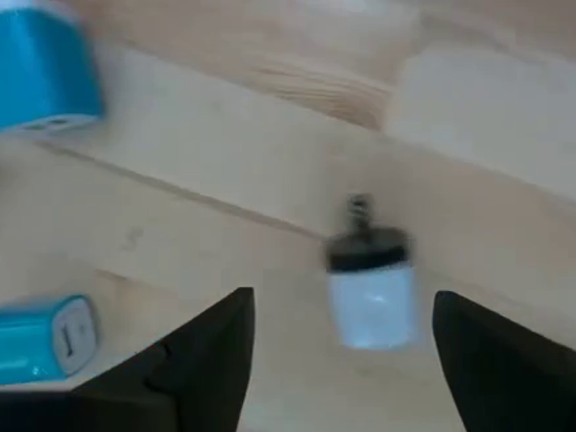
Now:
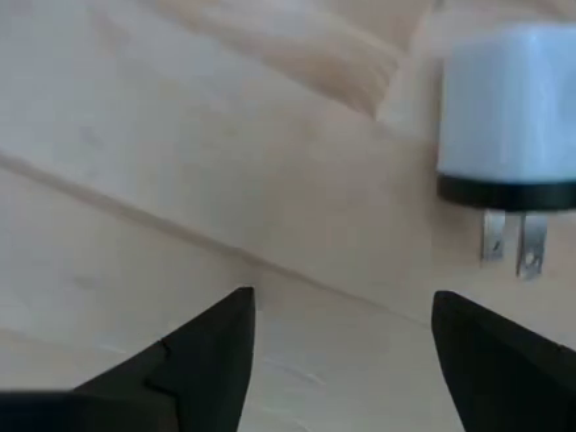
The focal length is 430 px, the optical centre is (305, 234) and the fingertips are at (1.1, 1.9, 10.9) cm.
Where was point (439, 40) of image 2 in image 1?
[421, 76]
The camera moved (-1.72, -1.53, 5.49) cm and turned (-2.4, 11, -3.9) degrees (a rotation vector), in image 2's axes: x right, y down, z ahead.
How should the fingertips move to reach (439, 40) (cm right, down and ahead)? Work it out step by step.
Same point in image 1: (421, 76)
Lens distortion: small
Corrected for the turn = (421, 76) rotated by (2.4, -11, 3.9) degrees = (348, 66)
Parallax in x = 348 − 439 = -91 px
Pixels from centre = 348 − 305 = 43 px
Depth = (focal length × move right − pixels from centre × move ahead) ÷ parallax = (430 × (-1.72) − 43 × 5.49) ÷ (-91) = (-739.6 − 236.07) ÷ (-91) = -975.67 ÷ (-91) = 10.7 cm
Right of the camera = (x − centre x) × depth ÷ focal length = (439 − 305) × 10.7 ÷ 430 = 3.3 cm
Down from the camera = (y − centre y) × depth ÷ focal length = (40 − 234) × 10.7 ÷ 430 = -4.8 cm
Offset = (right, down, depth) − fingertips = (3.3, -4.8, 10.7) − (1.1, 1.9, 10.9) = (2.2, -6.7, -0.2) cm
Would the fingertips close on that exact spot? no
